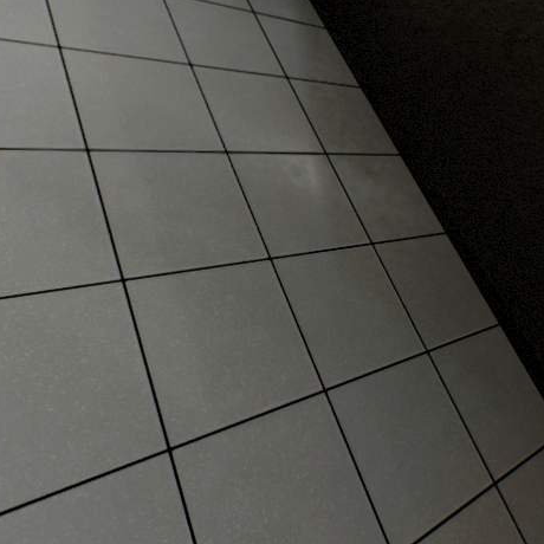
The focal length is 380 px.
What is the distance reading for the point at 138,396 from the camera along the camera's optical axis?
994 mm

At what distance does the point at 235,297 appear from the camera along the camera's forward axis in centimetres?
125

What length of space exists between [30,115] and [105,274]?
630 millimetres

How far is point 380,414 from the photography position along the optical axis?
48.0 inches

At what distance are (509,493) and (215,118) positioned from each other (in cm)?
182

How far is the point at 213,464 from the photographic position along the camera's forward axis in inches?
38.2

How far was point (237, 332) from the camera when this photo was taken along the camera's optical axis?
3.89 ft

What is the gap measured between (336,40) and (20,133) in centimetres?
190

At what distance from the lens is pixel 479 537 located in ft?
3.68

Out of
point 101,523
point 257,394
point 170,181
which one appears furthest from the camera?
point 170,181

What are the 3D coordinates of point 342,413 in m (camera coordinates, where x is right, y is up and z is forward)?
(0.23, -0.46, 1.17)

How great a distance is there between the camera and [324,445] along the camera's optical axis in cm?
110

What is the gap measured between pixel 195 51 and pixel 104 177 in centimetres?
89

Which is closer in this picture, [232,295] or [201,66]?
[232,295]

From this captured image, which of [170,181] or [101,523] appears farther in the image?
[170,181]

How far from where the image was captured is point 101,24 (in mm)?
1672

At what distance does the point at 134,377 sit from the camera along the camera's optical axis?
3.33 feet

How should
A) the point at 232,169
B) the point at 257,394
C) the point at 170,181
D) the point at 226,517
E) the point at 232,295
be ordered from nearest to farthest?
the point at 226,517, the point at 257,394, the point at 232,295, the point at 170,181, the point at 232,169

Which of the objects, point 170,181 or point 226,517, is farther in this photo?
point 170,181

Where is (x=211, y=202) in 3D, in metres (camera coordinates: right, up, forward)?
(-0.22, 0.25, 1.41)

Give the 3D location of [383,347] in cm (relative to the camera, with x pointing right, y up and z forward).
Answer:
(42, -28, 136)

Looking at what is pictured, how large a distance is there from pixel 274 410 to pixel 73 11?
1754 millimetres

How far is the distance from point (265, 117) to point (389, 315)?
3.42 ft
